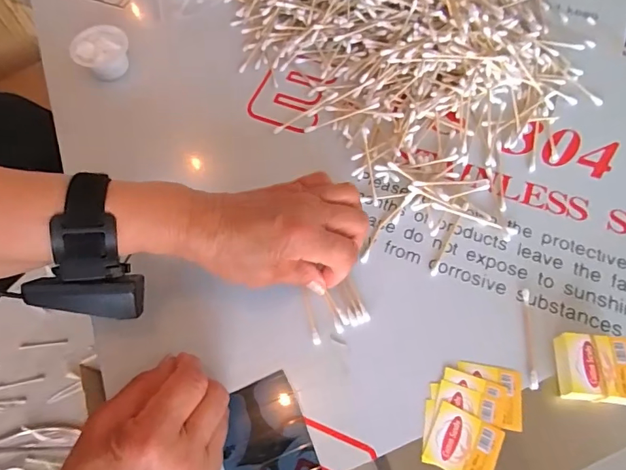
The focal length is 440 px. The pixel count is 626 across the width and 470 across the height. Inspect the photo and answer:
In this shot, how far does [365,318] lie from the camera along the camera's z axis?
1.092 ft

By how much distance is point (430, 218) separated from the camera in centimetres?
36.2

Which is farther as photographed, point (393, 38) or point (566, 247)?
point (393, 38)

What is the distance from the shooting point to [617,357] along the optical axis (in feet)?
0.96

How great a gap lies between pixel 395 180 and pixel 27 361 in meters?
0.73

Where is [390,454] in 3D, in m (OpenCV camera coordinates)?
(0.052, 0.146, 0.294)

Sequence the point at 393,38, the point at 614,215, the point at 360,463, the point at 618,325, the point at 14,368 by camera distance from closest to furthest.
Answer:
the point at 360,463, the point at 618,325, the point at 614,215, the point at 393,38, the point at 14,368

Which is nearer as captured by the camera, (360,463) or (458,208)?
(360,463)

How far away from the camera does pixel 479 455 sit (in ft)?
0.95

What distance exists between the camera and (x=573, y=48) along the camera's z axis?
43.5cm

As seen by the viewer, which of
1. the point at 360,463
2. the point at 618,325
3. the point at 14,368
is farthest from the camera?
the point at 14,368

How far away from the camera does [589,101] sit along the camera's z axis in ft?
1.35

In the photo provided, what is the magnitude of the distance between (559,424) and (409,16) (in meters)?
0.35

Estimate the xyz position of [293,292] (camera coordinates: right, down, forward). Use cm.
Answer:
(-1.5, 4.3, 33.6)

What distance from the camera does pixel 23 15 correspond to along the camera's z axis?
38.76 inches

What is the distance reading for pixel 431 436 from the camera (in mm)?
297

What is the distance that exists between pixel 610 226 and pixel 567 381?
145 mm

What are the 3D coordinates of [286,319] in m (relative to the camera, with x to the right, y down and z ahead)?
(-0.020, 0.063, 0.331)

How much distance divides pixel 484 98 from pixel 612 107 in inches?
4.80

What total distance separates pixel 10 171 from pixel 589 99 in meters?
0.47

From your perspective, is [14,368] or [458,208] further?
[14,368]

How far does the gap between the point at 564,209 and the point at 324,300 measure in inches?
8.49

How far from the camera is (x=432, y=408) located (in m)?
0.30
